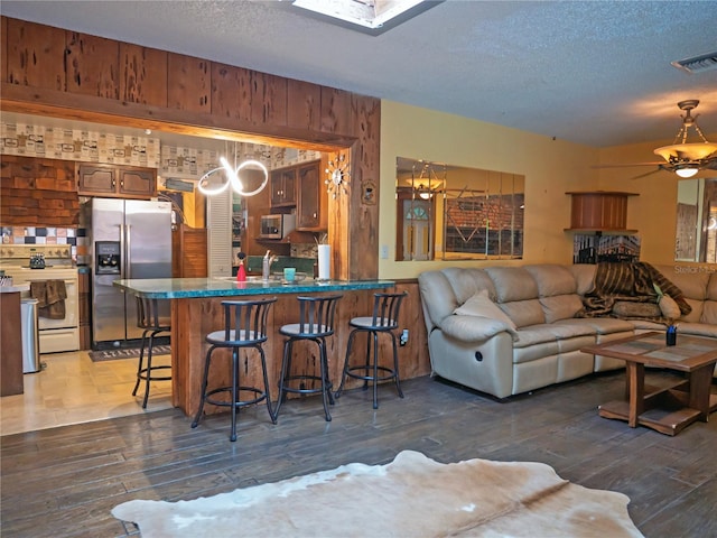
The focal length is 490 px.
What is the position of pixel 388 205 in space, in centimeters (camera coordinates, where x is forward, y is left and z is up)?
(466, -28, 60)

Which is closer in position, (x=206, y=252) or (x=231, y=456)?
(x=231, y=456)

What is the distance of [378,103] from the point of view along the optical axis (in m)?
4.50

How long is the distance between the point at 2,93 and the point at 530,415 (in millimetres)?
4102

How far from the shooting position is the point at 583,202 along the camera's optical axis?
20.5ft

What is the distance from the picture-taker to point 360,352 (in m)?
4.50

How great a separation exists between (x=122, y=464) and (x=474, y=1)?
3.19 meters

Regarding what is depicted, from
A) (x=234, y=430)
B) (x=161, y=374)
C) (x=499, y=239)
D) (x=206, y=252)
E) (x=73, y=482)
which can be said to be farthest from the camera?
(x=206, y=252)

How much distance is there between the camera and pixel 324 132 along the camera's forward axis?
4.18 metres

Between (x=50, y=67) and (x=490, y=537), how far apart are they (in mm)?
3557

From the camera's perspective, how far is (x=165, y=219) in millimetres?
6242

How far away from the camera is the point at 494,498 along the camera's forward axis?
8.00 ft

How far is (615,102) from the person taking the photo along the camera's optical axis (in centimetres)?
450

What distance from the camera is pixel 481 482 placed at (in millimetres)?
2602

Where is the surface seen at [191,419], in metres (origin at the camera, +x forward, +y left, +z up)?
(3.50, 1.18, -1.07)

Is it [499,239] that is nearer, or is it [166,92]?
[166,92]

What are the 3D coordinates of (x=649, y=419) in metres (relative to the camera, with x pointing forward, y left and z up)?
(3.50, -2.05, -1.06)

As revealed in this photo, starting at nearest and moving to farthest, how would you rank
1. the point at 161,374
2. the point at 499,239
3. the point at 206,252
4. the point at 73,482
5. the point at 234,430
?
the point at 73,482
the point at 234,430
the point at 161,374
the point at 499,239
the point at 206,252

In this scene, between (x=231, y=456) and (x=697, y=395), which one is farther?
(x=697, y=395)

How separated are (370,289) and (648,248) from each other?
4084 millimetres

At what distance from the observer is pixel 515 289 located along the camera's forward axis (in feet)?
16.6

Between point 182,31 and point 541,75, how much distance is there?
2.62 meters

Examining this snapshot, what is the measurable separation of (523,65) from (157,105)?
262 centimetres
